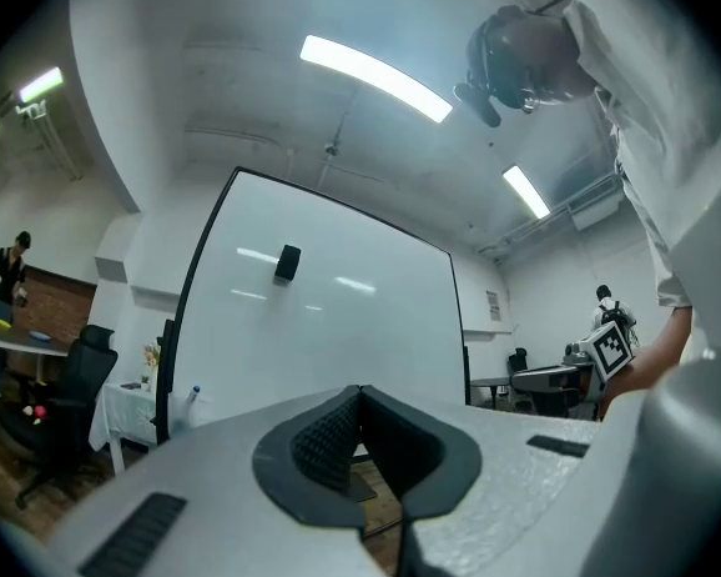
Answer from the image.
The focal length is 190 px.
1. Give me the range from the camera to the whiteboard at (317,314). Report lengths in centimetres. Roughly is fine. Tell me briefly.
About 55 cm from the camera.
2. What's the range from the camera to the point at (222,212), in centimetres? Roughly is fine. Tell me briefly.
Around 50 cm.
3. How far does the camera sit from the point at (423,159), in centimetres? Roughly is fine. Tell me briefly.
Around 209 cm.
